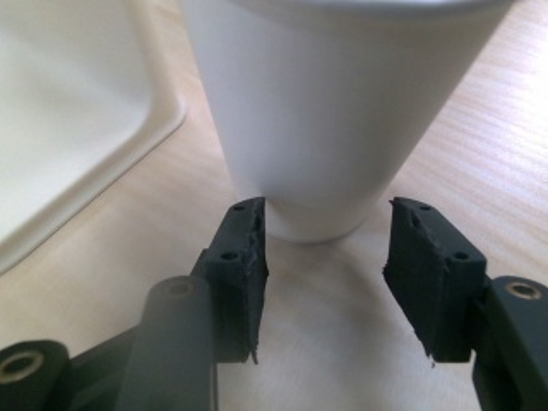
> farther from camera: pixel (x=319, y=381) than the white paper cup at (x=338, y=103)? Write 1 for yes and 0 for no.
1
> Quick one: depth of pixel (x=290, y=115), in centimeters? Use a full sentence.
The range from the camera to pixel (x=290, y=115) is 7.2 cm.
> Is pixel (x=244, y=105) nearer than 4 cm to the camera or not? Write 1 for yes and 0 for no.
0
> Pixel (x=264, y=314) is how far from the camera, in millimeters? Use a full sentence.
The camera is separated from pixel (x=264, y=314) by 116 mm.
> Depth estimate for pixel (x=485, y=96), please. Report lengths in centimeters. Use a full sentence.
Relative to the camera, pixel (x=485, y=96) sits at a depth of 17.1 cm.
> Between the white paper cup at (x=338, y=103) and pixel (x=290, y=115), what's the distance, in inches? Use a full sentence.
The Euclidean distance from the white paper cup at (x=338, y=103) to pixel (x=290, y=115) measures 0.4 in.
